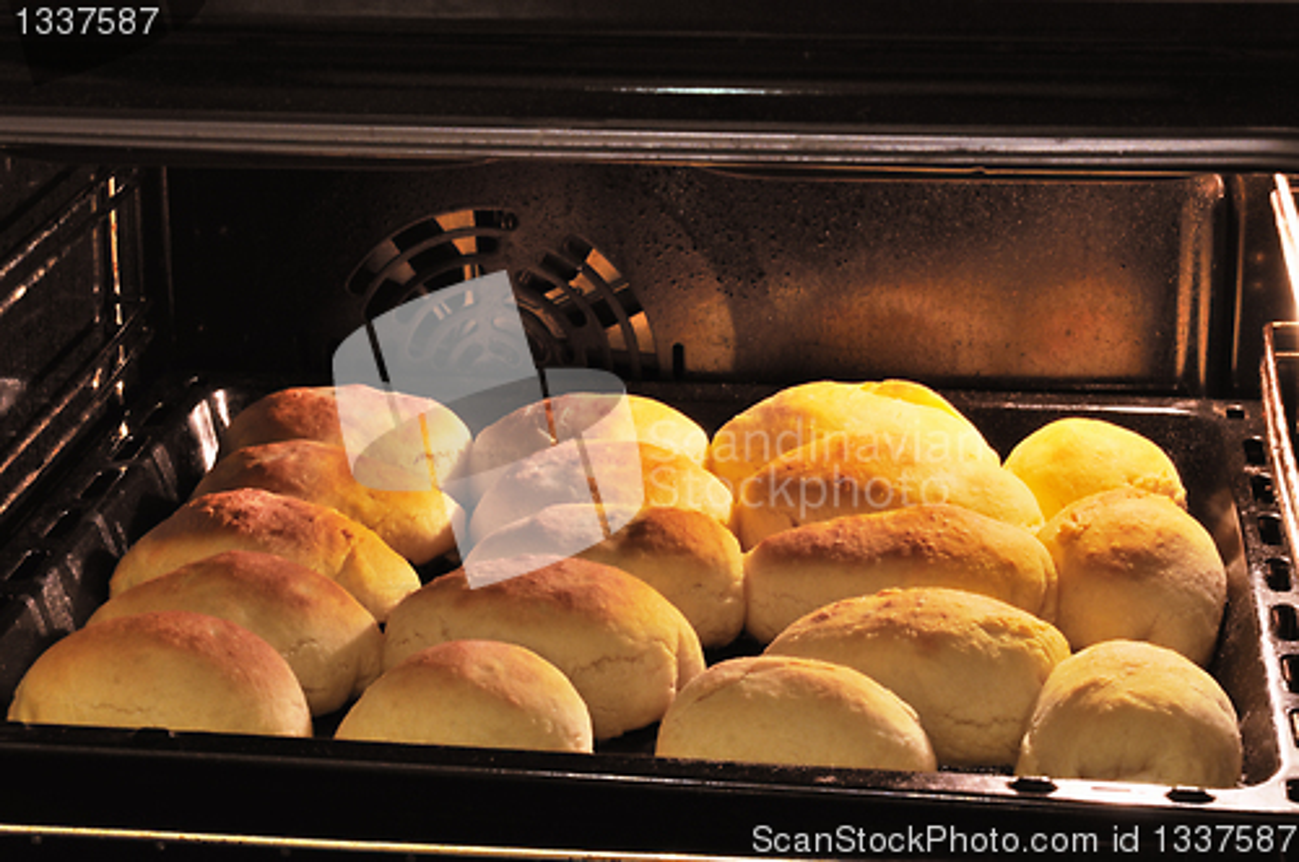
Next: overall length of the bun at (567, 634). Measure in cm.
Along its longest axis, the bun at (567, 634) measures 10 centimetres.
What's the minimum gripper opening that fits around the bun at (567, 634) (cm)?
The breadth of the bun at (567, 634) is about 6 centimetres.
If I'm looking through this camera, how far away is the bun at (567, 634) (cm)?
The scene depth at the bun at (567, 634) is 66 centimetres.
